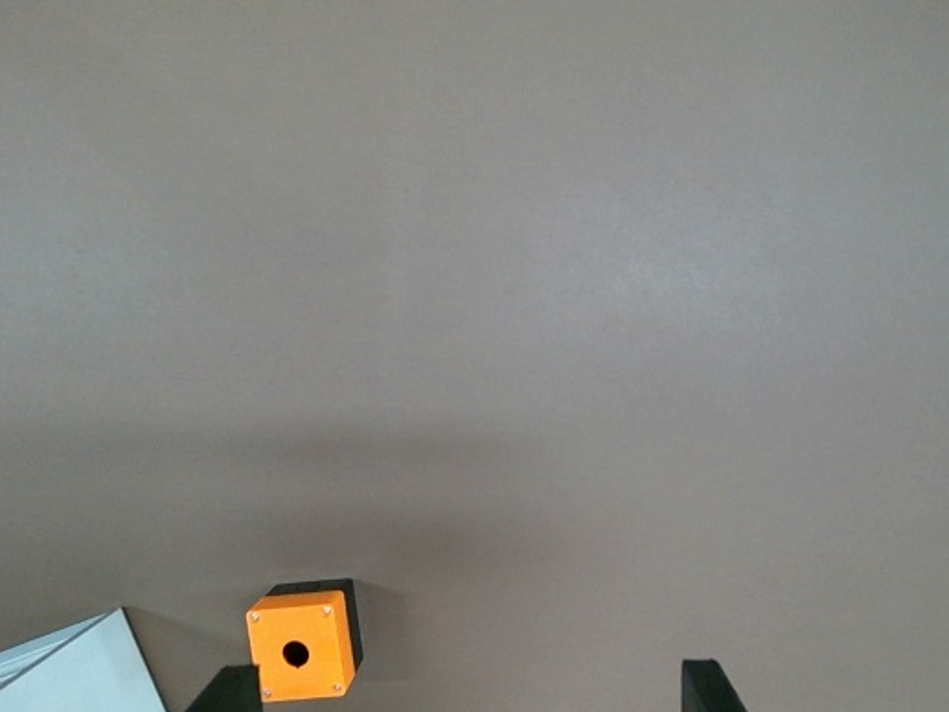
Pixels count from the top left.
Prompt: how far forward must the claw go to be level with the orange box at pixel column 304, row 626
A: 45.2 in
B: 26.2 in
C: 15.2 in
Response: C

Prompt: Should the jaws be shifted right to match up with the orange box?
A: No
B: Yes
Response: A

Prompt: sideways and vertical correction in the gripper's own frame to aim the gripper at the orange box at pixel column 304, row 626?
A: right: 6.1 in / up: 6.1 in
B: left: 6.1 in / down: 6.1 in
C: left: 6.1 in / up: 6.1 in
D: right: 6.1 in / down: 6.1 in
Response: B

